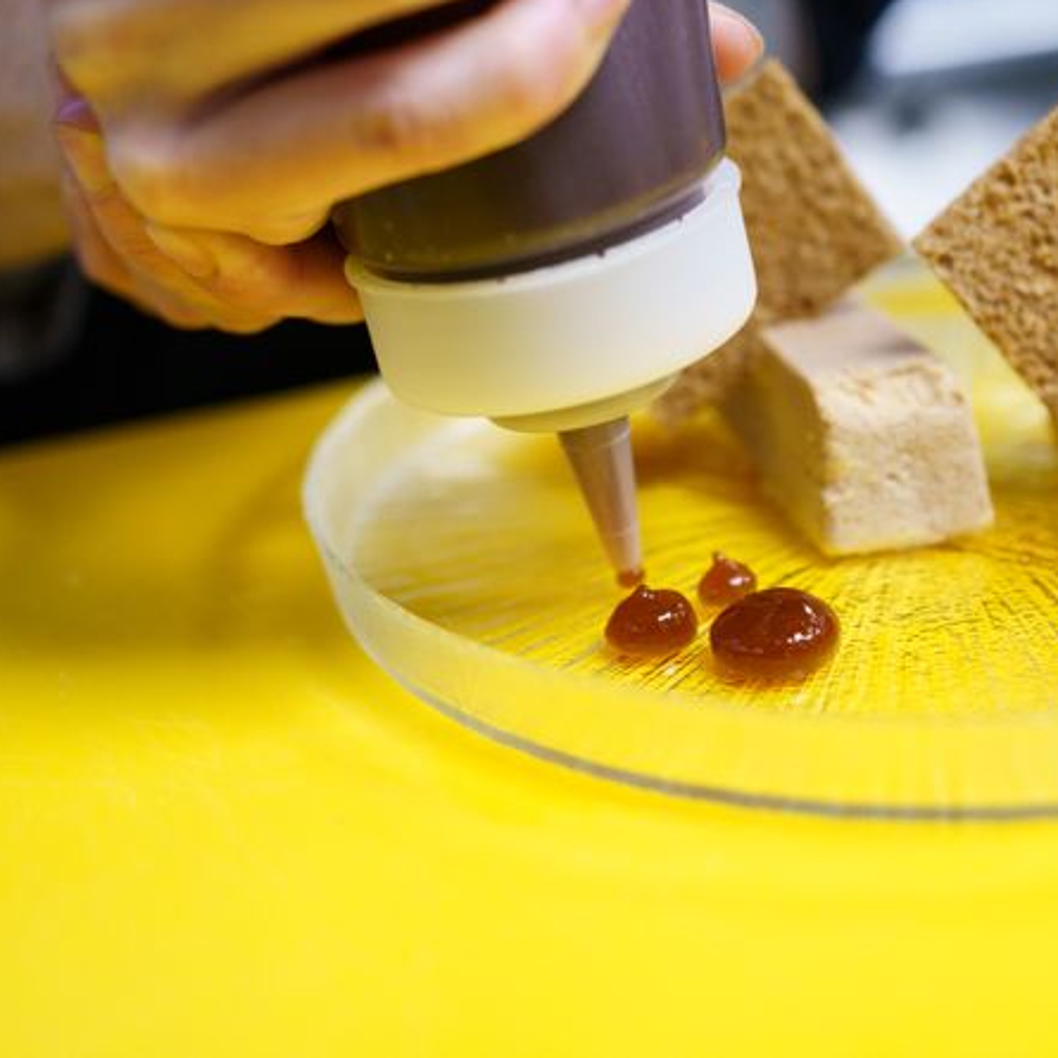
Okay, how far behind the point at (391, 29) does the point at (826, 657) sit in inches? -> 2.7
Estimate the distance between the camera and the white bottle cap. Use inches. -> 12.4
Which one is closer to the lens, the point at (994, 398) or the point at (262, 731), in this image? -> point at (262, 731)
